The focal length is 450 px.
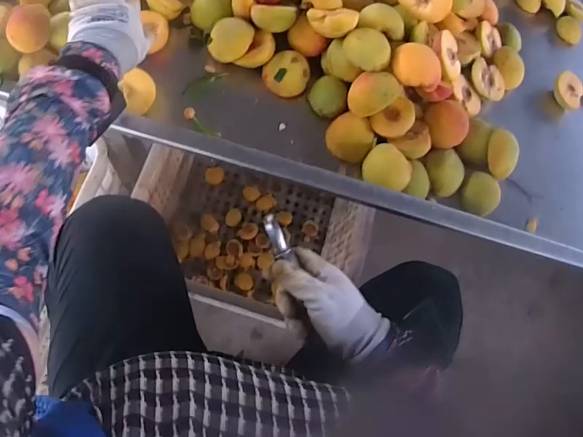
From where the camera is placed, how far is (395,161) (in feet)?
1.711

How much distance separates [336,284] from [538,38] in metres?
0.622

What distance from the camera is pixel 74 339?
17.38 inches

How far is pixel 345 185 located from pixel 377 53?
163mm

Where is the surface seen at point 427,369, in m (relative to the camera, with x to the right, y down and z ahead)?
(0.140, 0.148, 0.409)

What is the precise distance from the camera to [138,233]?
17.73 inches

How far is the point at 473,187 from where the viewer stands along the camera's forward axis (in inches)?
22.38

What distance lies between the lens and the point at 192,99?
0.565 m

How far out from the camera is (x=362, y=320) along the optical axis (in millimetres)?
415

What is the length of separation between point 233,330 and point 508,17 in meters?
0.787

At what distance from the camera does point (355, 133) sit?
54.2 cm

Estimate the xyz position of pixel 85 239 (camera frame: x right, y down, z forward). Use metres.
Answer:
(-0.218, 0.027, 0.442)

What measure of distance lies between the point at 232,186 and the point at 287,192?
0.384ft

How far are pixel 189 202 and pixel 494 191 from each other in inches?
23.97

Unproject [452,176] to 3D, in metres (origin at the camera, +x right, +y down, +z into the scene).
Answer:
(0.216, -0.047, 0.564)

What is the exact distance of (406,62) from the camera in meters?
0.506

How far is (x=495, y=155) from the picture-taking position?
0.556m
